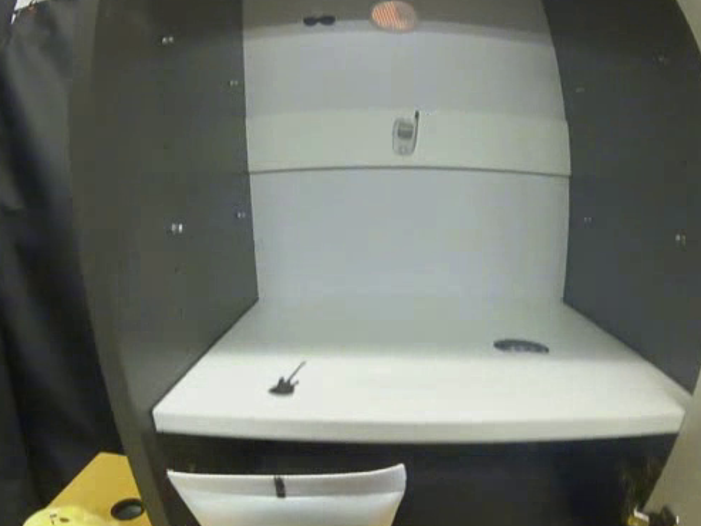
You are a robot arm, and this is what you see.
600 millimeters — is the dark cabinet at column 158, row 198 closer than that to the camera? Yes or no?
=> Yes.
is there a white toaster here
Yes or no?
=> No.
How far into the scene is point column 337, row 164, counting from the camera? Use mm. No need to be exact.
=> 475 millimeters.
